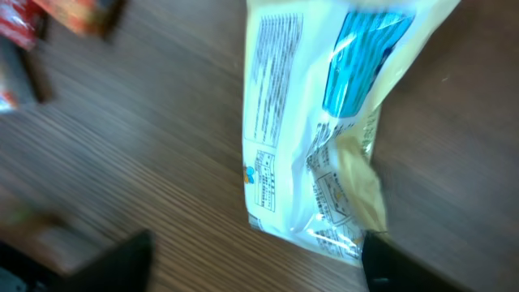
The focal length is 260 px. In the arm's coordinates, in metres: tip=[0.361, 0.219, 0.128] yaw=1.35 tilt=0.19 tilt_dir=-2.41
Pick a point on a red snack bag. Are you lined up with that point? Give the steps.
Red snack bag: at (20, 23)
Spot straight below the gripper: (277, 160)
Gap right in the image ≈ -0.229 m
Gap up in the image ≈ 0.092 m
Image right, in the arm's axes = (cos(yaw), sin(yaw)) = (cos(1.35), sin(1.35)) = (0.219, 0.976)
Image up, in the arm's axes = (-sin(yaw), cos(yaw)) = (-0.976, 0.219)
Move = gap right × image right + gap up × image up = -0.229 × (0.219, 0.976) + 0.092 × (-0.976, 0.219) = (-0.140, -0.203) m
Goal = tip + move = (0.361, 0.219) + (-0.140, -0.203) = (0.221, 0.016) m
Length of the move = √((-0.140)² + (-0.203)²) = 0.247 m
Lined up (within 0.02 m)? 0.247 ≥ 0.02, so no
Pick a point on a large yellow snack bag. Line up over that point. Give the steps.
Large yellow snack bag: at (334, 49)
Spot straight below the gripper: (277, 160)
Gap right in the image ≈ 0.030 m
Gap up in the image ≈ 0.068 m
Image right, in the arm's axes = (cos(yaw), sin(yaw)) = (cos(1.35), sin(1.35)) = (0.219, 0.976)
Image up, in the arm's axes = (-sin(yaw), cos(yaw)) = (-0.976, 0.219)
Move = gap right × image right + gap up × image up = 0.030 × (0.219, 0.976) + 0.068 × (-0.976, 0.219) = (-0.060, 0.044) m
Goal = tip + move = (0.361, 0.219) + (-0.060, 0.044) = (0.301, 0.263) m
Length of the move = √((-0.060)² + 0.044²) = 0.074 m
Lined up before moving (within 0.02 m)? 0.074 ≥ 0.02, so no
